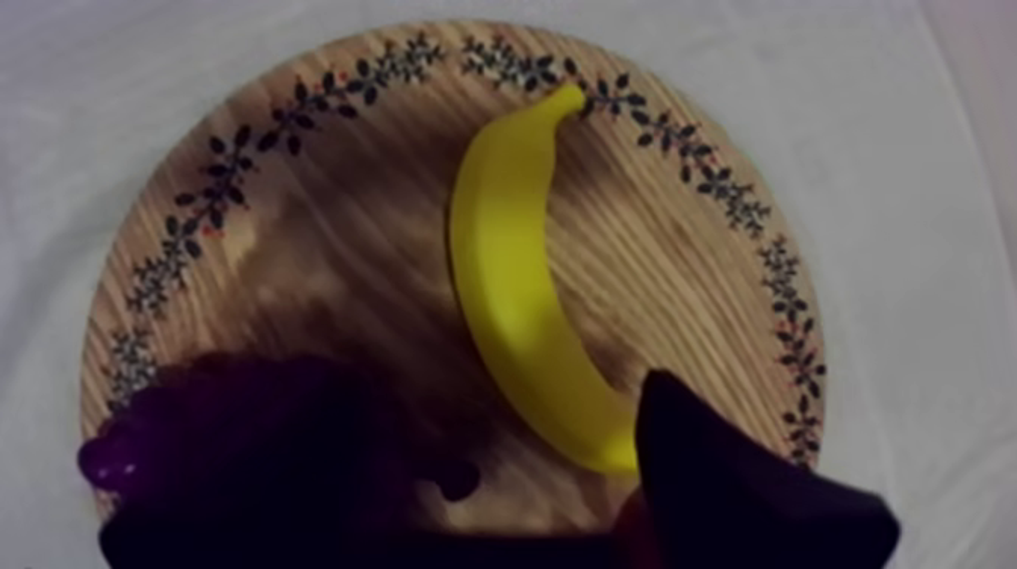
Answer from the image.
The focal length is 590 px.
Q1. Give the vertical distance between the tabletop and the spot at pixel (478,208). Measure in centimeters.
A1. 2.9 centimetres

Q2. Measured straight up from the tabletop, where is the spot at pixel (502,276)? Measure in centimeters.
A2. 3.0 centimetres

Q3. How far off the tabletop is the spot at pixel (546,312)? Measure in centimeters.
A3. 3.0 centimetres

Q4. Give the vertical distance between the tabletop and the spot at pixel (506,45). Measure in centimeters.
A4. 0.0 centimetres

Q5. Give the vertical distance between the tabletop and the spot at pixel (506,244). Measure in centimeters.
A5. 3.0 centimetres

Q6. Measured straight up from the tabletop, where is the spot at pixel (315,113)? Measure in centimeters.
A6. 0.0 centimetres

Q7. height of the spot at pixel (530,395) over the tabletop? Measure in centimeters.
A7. 2.6 centimetres

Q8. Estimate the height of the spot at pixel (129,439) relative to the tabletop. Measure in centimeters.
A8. 3.6 centimetres

